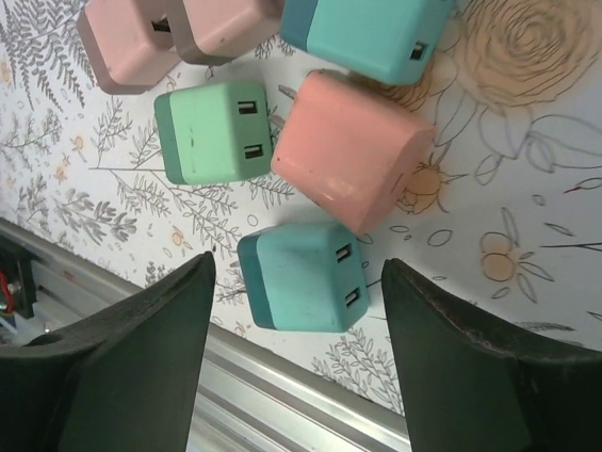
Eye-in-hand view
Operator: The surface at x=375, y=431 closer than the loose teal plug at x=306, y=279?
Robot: no
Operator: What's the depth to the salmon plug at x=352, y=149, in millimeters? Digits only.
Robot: 131
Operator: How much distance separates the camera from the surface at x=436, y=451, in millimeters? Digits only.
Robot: 92
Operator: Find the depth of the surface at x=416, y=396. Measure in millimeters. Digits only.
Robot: 108
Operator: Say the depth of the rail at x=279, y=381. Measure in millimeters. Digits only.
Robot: 221
